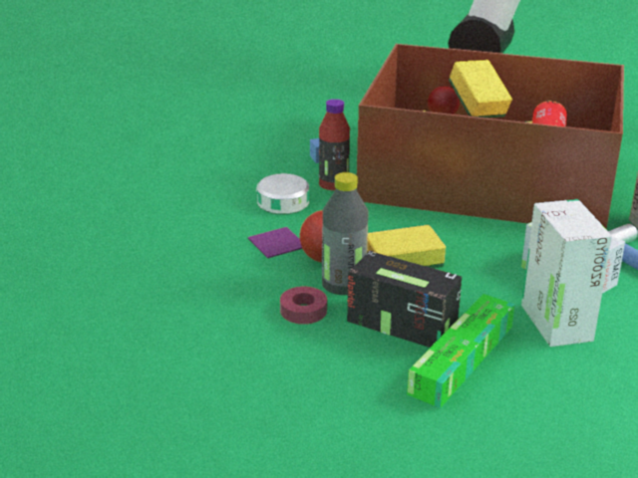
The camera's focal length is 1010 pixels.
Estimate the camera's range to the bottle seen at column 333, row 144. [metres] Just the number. 1.65
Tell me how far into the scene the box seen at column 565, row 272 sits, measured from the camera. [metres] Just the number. 1.26
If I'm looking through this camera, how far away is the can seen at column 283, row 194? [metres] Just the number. 1.61
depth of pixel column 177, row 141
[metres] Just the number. 1.86
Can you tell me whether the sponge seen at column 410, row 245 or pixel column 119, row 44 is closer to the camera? sponge seen at column 410, row 245
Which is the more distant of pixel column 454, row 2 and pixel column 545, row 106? pixel column 454, row 2
